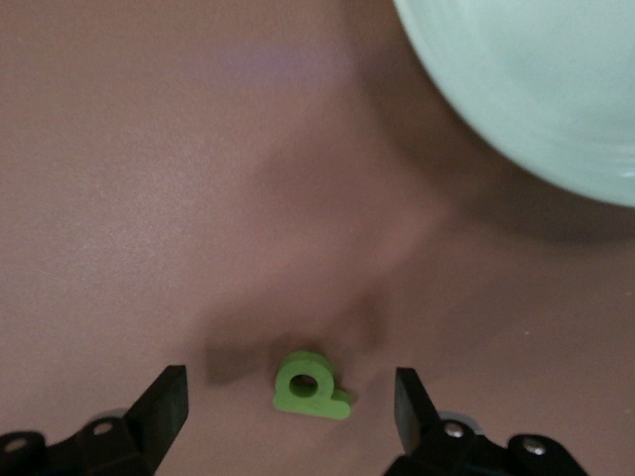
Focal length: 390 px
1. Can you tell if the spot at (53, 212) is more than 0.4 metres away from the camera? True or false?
false
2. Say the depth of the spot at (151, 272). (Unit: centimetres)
Depth: 16 centimetres.
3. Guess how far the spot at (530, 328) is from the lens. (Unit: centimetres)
It's roughly 16 centimetres from the lens.
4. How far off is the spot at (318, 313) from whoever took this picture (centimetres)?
Around 16 centimetres.
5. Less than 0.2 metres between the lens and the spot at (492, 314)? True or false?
true
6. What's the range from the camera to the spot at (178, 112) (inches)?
Depth: 6 inches.
